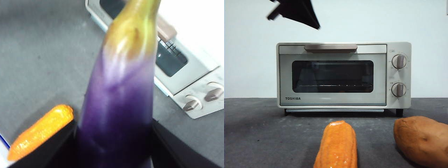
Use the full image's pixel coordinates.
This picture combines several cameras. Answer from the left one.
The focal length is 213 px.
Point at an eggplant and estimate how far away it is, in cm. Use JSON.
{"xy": [119, 104], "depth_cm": 8.9}
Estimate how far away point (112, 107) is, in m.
0.088
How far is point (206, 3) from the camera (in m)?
0.354
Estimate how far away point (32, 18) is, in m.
0.517
